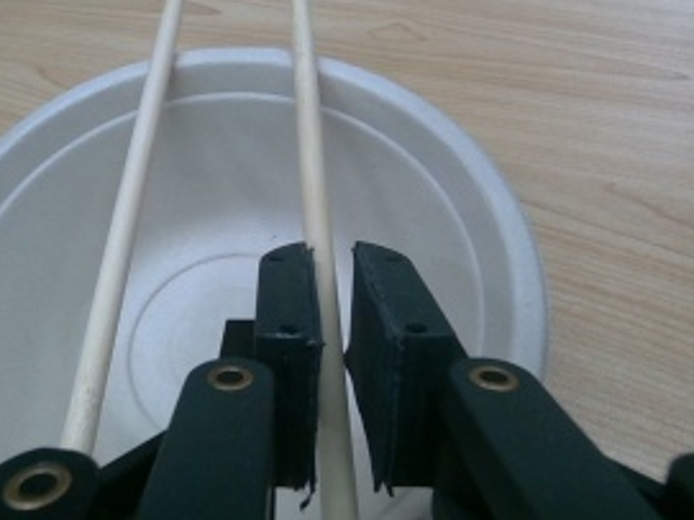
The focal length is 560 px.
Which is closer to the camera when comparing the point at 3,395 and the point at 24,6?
the point at 3,395

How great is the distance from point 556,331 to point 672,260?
0.144 feet

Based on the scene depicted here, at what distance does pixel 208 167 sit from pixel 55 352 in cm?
6.5

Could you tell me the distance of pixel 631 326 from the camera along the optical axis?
162mm

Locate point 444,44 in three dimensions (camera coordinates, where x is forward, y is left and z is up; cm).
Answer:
(22.0, -3.7, 8.3)

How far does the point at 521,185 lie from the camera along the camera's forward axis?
186 millimetres

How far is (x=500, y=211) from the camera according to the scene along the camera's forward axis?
12.1cm

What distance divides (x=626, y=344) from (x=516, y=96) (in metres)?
0.095

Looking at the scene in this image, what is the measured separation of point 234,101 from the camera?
0.147m

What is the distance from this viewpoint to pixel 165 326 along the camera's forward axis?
15.4 cm

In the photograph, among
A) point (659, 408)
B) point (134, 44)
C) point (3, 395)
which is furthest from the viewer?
point (134, 44)

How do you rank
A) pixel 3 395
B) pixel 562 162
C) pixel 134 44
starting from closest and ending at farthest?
1. pixel 3 395
2. pixel 562 162
3. pixel 134 44

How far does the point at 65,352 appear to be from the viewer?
0.458 feet

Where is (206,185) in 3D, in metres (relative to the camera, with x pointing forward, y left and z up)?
(0.159, 0.041, 0.022)

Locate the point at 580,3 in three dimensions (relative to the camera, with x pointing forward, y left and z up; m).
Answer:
(0.233, -0.093, 0.103)

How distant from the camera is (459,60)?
21.6 centimetres

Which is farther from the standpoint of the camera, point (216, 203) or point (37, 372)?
point (216, 203)

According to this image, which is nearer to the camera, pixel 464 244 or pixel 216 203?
pixel 464 244

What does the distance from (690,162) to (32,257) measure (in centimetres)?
20.1

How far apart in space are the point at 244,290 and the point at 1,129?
119mm

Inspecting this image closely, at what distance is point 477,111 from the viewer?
0.662ft

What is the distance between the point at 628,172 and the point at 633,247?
0.029 meters

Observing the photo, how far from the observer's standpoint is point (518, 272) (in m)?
0.114
